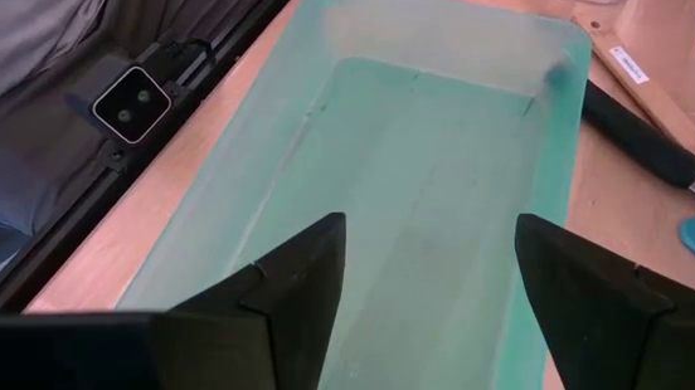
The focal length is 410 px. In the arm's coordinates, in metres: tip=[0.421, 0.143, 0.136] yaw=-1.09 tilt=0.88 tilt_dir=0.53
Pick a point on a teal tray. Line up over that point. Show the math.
Teal tray: at (375, 176)
Spot straight below the gripper: (429, 320)
Offset right in the picture ≈ -0.035 m
Offset up in the picture ≈ 0.095 m
Picture right, in the arm's axes = (cos(yaw), sin(yaw)) = (cos(-1.09), sin(-1.09)) = (0.462, -0.887)
Picture up, in the arm's axes = (-sin(yaw), cos(yaw)) = (0.887, 0.462)
Move = offset right × picture right + offset up × picture up = -0.035 × (0.462, -0.887) + 0.095 × (0.887, 0.462) = (0.068, 0.075) m
Target = tip + move = (0.421, 0.143) + (0.068, 0.075) = (0.489, 0.218) m
Length of the move = √(0.068² + 0.075²) = 0.101 m
Lined up already (within 0.02 m)? 0.101 ≥ 0.02, so no
